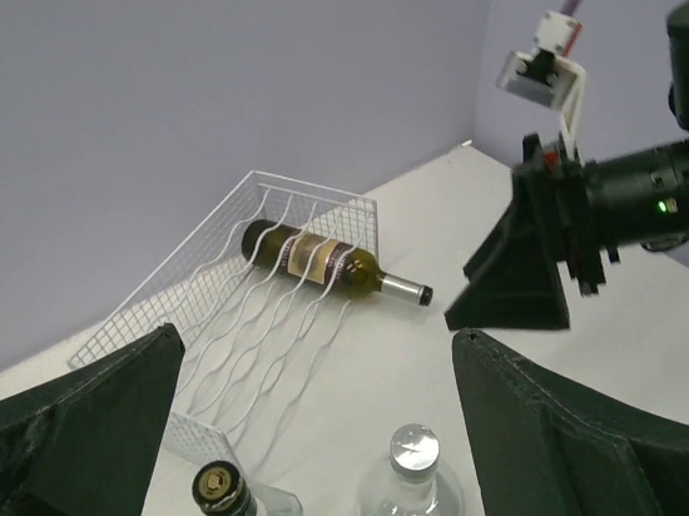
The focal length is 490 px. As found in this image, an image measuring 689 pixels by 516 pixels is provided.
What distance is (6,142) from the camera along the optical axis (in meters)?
0.54

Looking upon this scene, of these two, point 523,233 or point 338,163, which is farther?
point 338,163

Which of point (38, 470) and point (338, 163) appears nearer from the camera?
point (38, 470)

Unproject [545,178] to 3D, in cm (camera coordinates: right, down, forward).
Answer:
(10.8, -4.3, 26.7)

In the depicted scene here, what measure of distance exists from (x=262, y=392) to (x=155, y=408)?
0.53 meters

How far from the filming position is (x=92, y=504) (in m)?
0.09

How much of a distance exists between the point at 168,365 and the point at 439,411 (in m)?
0.52

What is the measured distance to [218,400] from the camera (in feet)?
2.05

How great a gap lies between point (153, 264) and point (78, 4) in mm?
359

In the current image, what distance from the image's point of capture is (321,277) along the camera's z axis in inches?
27.65

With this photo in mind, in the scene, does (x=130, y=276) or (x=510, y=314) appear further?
(x=130, y=276)

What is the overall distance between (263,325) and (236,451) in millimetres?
190

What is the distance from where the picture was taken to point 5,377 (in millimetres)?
677

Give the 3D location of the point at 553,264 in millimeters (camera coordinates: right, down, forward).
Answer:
(120, 4, 283)

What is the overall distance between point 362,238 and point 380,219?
0.06m

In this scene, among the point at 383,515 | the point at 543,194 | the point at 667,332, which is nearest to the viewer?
the point at 543,194

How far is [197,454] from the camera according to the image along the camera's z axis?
21.14 inches

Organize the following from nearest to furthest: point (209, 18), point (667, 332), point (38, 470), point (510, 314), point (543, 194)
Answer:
point (38, 470) → point (543, 194) → point (510, 314) → point (209, 18) → point (667, 332)

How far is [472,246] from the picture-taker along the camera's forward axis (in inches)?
31.64

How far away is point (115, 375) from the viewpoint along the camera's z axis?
4.13 inches

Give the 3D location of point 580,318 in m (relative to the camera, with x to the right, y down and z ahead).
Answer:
(0.330, 0.085, 0.684)

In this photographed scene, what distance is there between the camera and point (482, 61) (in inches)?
36.53

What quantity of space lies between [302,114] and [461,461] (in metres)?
0.53
